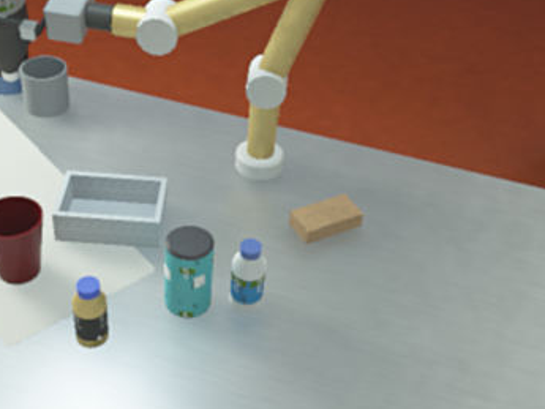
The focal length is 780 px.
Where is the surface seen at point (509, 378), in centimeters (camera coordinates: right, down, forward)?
(31.7, 23.2, 107.2)

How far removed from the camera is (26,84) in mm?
1385

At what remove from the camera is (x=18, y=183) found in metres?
1.277

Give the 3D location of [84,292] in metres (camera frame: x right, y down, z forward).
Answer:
(-0.237, 0.111, 0.982)

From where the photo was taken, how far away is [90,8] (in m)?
1.167

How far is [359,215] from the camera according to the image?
4.116ft

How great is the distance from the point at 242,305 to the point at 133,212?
26.1cm

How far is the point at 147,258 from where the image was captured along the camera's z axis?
117.7cm

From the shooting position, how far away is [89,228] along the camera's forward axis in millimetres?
1168

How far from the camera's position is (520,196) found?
137.0cm

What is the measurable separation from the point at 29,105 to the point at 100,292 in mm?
553

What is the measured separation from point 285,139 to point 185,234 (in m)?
0.443

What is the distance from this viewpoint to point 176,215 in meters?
1.254

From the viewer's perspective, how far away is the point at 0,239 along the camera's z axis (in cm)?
103.6

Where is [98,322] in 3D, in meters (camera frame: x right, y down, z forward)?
(-0.226, 0.154, 1.016)
